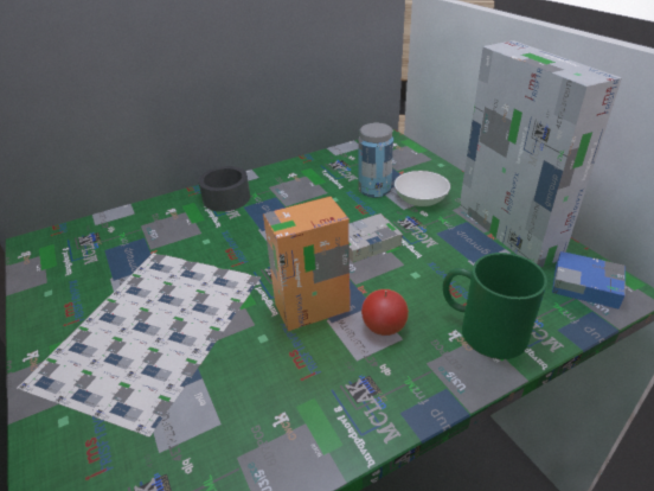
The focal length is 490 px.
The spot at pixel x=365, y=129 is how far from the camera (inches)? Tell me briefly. The spot at pixel x=365, y=129 sits about 35.9 inches away.
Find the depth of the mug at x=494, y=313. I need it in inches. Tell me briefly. I'd say 23.9 inches.
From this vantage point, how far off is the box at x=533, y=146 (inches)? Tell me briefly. The box at x=533, y=146 sits about 28.2 inches away.
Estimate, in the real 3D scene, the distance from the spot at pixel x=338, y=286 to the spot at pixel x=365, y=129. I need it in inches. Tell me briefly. Estimated: 14.0 inches.
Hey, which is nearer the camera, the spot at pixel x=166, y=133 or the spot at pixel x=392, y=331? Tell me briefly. The spot at pixel x=392, y=331 is closest.
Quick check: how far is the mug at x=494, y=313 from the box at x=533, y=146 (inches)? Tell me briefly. roughly 10.6 inches
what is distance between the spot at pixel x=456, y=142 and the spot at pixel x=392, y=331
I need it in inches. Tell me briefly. They're about 23.4 inches apart.
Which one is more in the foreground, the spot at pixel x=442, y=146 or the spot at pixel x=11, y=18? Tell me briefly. That would be the spot at pixel x=11, y=18.
